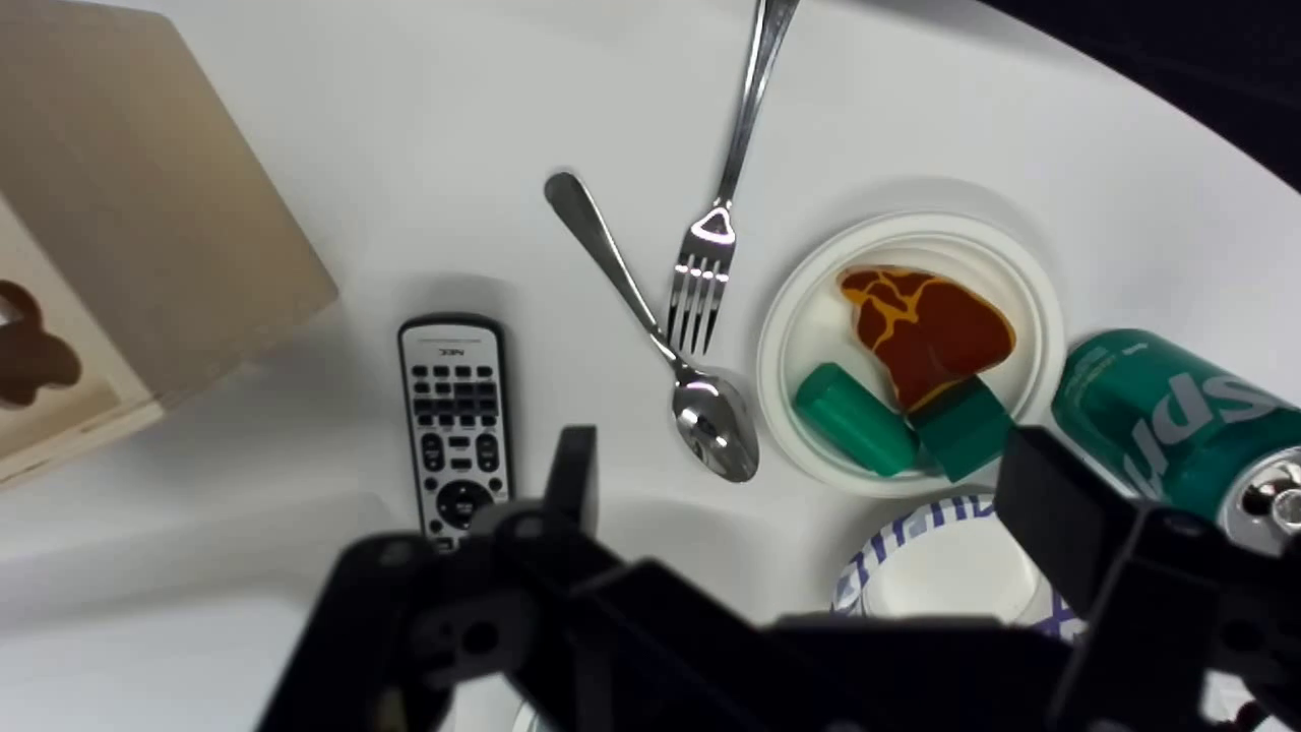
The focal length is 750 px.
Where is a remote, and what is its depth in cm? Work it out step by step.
Location: (457, 433)
Opposite edges: (410, 434), (505, 423)
Size in the image = sqrt((505 - 410)^2 + (434 - 423)^2) = 96 px
True size: about 4.9 cm
Depth = focal length * true size / size in the image = 750 * 4.9 / 96 = 38.3 cm
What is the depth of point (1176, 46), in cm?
33.0
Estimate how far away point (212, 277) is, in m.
0.285
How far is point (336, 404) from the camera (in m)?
0.391
